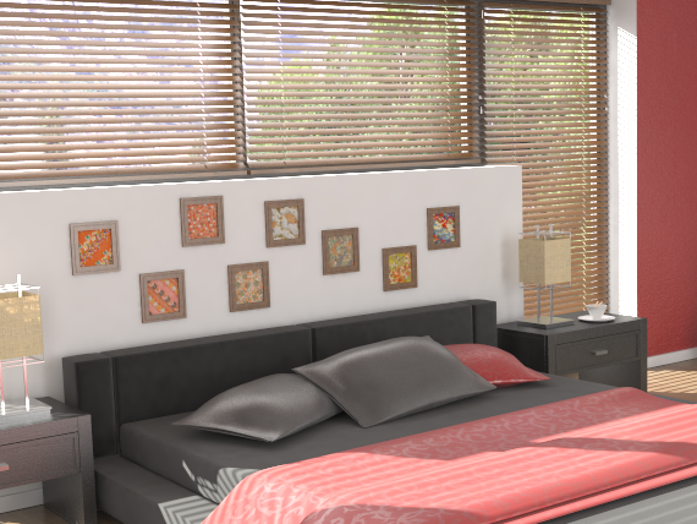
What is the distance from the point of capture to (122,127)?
178 inches

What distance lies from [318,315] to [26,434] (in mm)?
1609

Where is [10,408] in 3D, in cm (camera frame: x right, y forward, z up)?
(-120, 377, -52)

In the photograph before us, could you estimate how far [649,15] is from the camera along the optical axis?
6209 mm

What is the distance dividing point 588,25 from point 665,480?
3.71m

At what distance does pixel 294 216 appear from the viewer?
473cm

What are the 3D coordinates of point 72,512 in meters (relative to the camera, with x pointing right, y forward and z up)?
(-0.99, 3.82, -0.90)

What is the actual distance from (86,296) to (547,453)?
188 centimetres

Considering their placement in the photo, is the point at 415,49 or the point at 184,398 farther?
the point at 415,49

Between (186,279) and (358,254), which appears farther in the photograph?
(358,254)

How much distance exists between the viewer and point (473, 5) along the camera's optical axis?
222 inches

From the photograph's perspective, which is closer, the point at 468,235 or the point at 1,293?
the point at 1,293

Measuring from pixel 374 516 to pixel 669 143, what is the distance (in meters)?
4.19

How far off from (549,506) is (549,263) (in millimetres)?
2455

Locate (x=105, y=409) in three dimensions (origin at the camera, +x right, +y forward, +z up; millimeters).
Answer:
(-919, 4044, -558)

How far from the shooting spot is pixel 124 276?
4262mm

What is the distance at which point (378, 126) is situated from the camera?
5.41 m

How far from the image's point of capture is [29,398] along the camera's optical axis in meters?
3.93

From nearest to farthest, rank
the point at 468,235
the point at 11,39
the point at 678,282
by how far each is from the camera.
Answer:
1. the point at 11,39
2. the point at 468,235
3. the point at 678,282

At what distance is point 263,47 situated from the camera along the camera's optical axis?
492cm

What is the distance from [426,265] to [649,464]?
83.6 inches

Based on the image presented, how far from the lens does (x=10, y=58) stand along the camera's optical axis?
422cm

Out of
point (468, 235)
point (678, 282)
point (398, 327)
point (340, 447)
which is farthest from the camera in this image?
point (678, 282)
